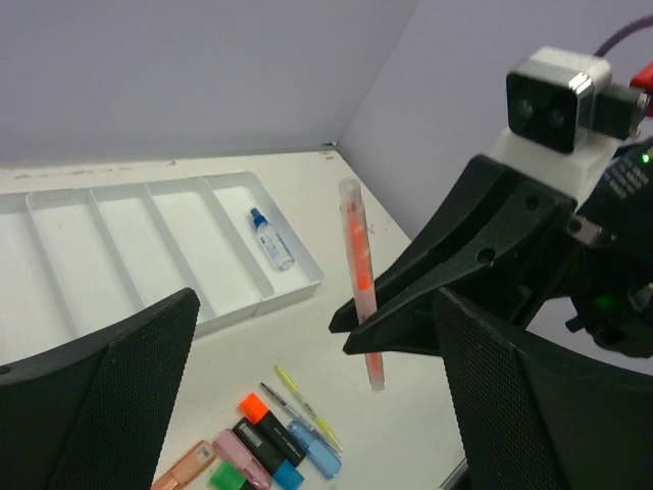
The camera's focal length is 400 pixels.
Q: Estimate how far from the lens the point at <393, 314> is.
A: 7 in
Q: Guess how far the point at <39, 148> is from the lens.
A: 24 in
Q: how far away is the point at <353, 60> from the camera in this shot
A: 34 in
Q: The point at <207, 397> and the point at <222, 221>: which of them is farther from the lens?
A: The point at <222, 221>
